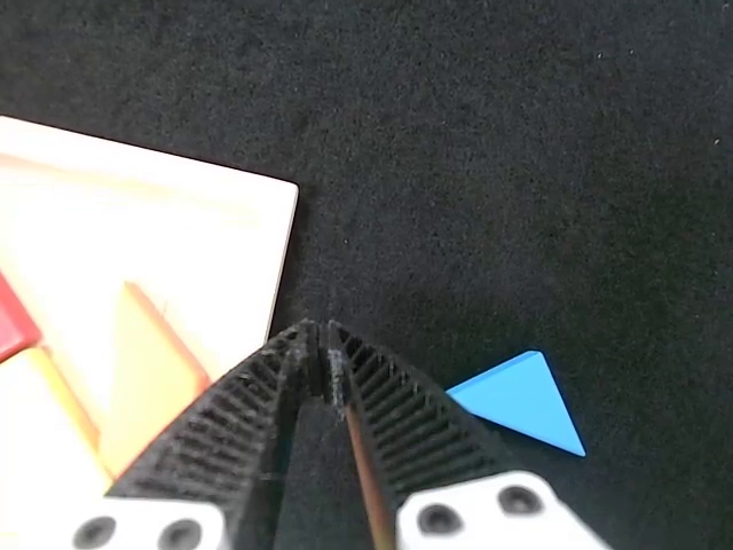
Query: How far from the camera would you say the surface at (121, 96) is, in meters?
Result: 0.158 meters
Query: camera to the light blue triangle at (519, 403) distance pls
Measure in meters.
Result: 0.154 meters
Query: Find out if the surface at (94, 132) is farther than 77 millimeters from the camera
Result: Yes
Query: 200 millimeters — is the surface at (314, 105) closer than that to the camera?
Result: Yes
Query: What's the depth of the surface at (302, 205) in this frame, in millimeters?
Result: 160 millimeters
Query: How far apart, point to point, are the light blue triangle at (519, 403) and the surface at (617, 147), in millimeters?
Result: 89 millimeters
